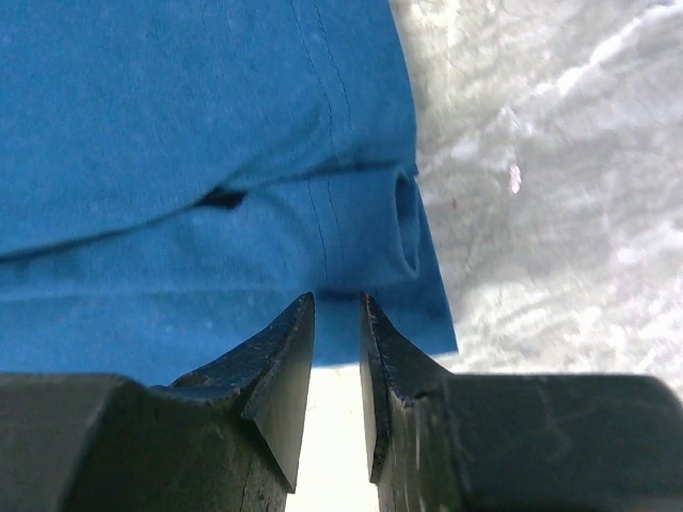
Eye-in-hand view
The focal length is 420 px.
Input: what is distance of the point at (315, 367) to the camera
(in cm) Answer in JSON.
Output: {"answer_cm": 17.4}
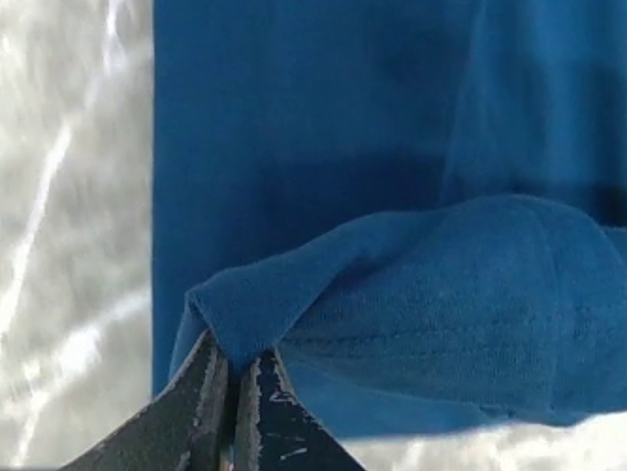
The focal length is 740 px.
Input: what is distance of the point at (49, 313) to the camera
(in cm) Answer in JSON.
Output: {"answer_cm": 23.8}
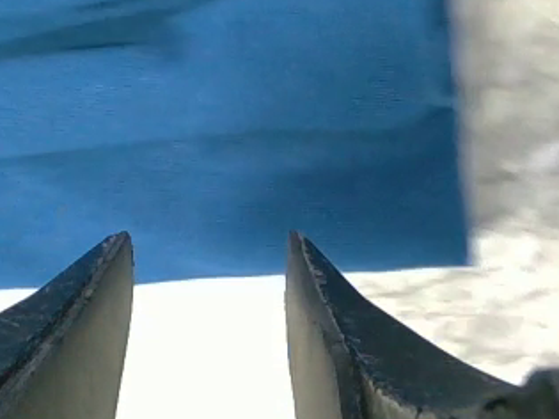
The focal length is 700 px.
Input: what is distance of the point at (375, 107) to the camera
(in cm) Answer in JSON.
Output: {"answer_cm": 17.6}
